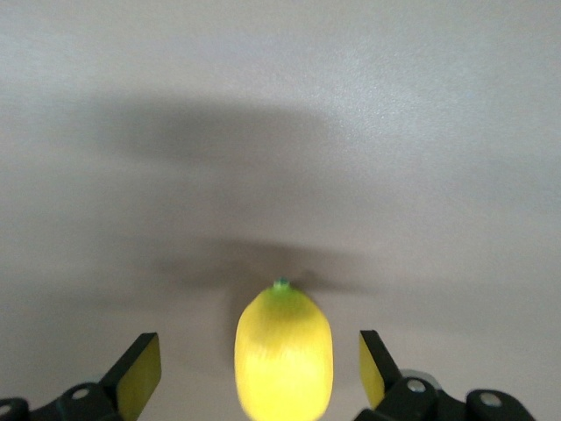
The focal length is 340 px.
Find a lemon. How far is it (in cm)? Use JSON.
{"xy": [283, 357], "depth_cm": 17.8}
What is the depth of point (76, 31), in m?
0.191
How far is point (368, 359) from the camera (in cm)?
13.2
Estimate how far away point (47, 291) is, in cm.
23.7
